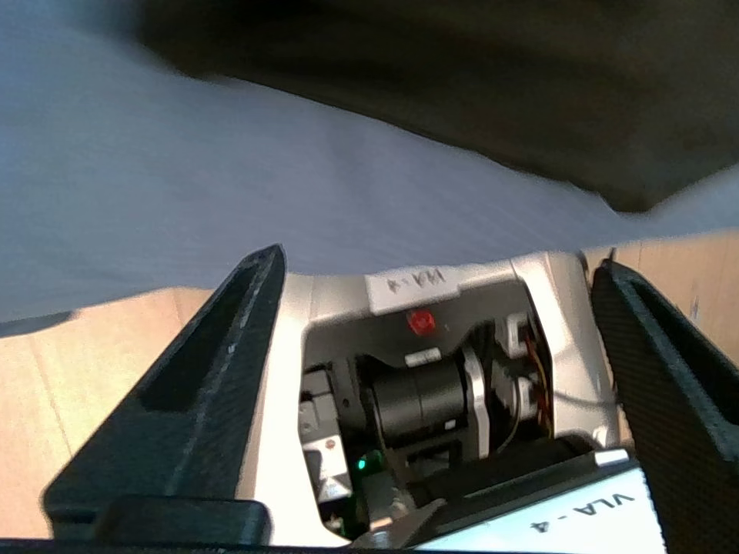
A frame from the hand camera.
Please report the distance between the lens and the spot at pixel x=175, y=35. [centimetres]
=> 14.6 cm
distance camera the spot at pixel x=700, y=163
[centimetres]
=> 20.5 cm
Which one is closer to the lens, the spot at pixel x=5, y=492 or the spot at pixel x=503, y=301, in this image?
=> The spot at pixel x=503, y=301
